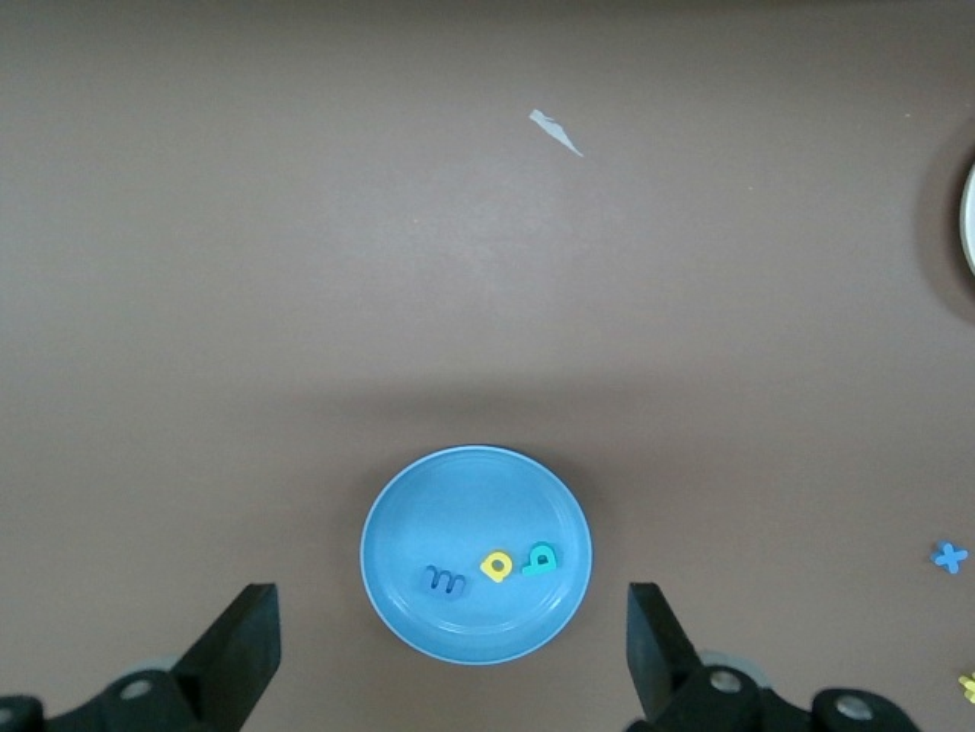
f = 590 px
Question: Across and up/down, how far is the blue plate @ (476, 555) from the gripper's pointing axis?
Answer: Left by 5 millimetres, down by 131 millimetres.

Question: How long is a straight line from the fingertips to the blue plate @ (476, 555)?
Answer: 373 millimetres.

